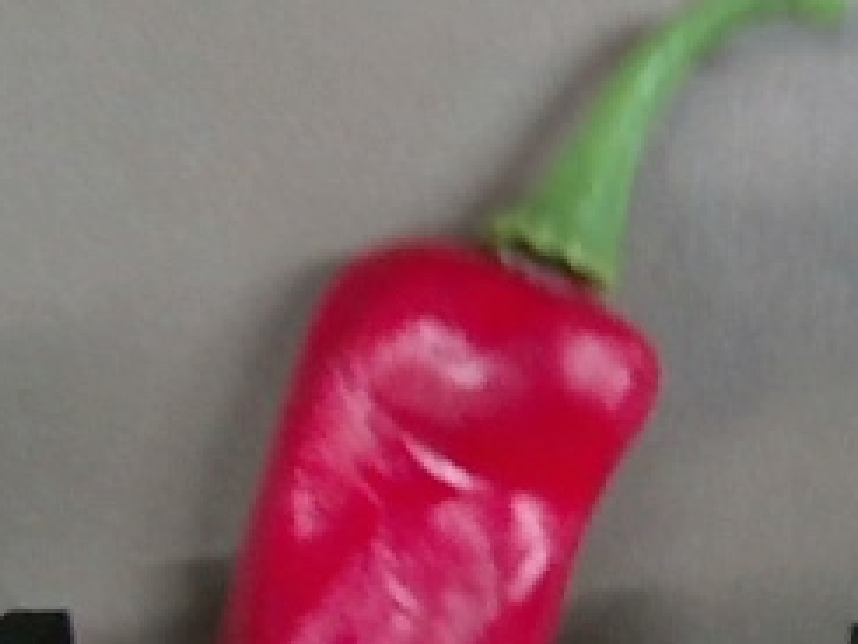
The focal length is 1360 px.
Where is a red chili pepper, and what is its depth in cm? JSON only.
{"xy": [471, 397], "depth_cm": 15.3}
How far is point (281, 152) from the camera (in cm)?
17.5
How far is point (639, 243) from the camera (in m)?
0.18
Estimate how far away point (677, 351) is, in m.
0.18
